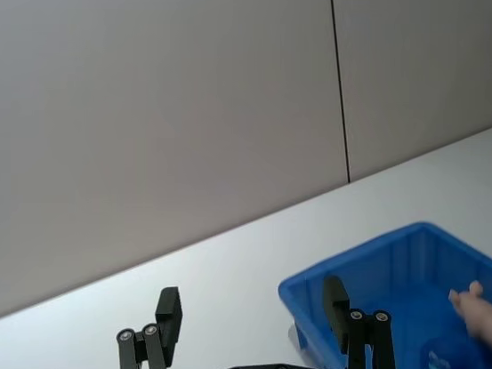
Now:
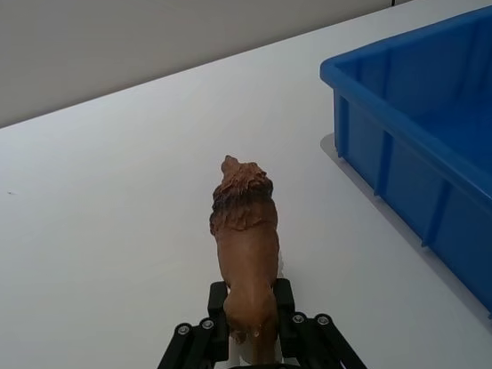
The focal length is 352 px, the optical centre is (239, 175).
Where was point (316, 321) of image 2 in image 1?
out of view
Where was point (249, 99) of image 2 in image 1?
[234, 282]
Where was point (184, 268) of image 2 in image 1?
out of view
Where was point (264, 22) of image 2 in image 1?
[246, 205]
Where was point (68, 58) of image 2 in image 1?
[89, 247]
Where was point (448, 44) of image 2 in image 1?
[371, 260]
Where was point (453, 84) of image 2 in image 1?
[384, 283]
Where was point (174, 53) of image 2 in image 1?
[174, 235]
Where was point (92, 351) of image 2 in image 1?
out of view
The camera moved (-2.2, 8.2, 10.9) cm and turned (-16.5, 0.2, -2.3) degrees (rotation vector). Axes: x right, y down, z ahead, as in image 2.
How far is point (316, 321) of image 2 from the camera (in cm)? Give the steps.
In image 1: out of view, so can't triangulate
Estimated depth ≈ 15.0 cm
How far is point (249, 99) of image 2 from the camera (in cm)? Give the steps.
In image 1: (234, 282)
Lens distortion: small
Corrected for the turn = (234, 282) rotated by (16.5, -0.2, 2.3) degrees = (231, 177)
Disparity in y = 177 - 99 = 78 px
Pixels from centre = 177 - 175 = 2 px
Depth = (focal length · move down - pixels from centre · move ahead) / disparity = (352 · 8.2 - 2 · 10.9) / 78 = (2886.4 - 21.8) / 78 = 2864.6 / 78 = 36.7 cm
